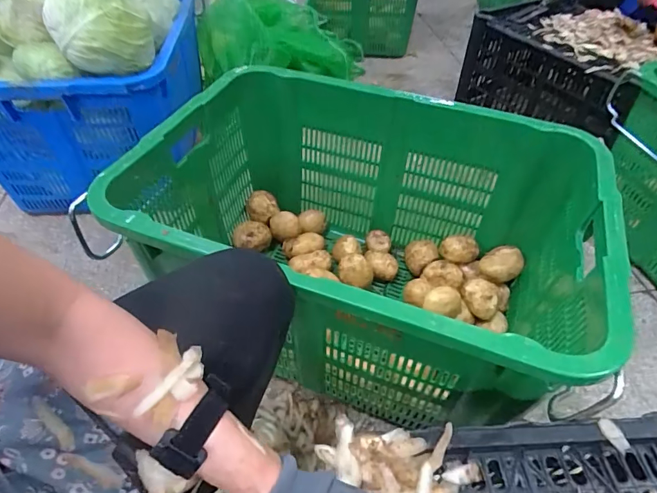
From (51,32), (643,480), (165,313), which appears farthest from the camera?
(51,32)

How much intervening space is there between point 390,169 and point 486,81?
0.884 m

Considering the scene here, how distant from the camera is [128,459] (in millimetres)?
338

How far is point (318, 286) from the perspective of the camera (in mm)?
469

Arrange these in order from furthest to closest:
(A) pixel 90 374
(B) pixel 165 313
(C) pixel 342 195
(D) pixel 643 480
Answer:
(C) pixel 342 195 → (D) pixel 643 480 → (B) pixel 165 313 → (A) pixel 90 374

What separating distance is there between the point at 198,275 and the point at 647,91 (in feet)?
3.317

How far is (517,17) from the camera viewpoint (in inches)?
56.34

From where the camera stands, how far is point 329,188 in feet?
3.317

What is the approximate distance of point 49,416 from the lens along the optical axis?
1.139ft

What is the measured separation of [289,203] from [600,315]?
2.373 ft

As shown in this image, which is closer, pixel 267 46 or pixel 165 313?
pixel 165 313

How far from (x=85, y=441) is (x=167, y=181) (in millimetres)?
492

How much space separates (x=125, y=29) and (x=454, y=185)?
70.2cm

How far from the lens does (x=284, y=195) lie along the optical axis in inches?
41.61

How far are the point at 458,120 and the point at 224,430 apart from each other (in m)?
0.683

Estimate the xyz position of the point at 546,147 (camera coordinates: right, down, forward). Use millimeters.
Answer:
(374, -171, 746)

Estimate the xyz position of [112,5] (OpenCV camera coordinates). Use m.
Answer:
(-0.396, -0.442, 0.777)

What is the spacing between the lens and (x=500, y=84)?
5.280 ft

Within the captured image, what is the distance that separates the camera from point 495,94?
5.451 ft

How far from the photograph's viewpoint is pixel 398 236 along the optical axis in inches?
39.34

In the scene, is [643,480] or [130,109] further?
[130,109]

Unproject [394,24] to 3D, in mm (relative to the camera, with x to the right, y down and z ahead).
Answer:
(289, -971, 1877)
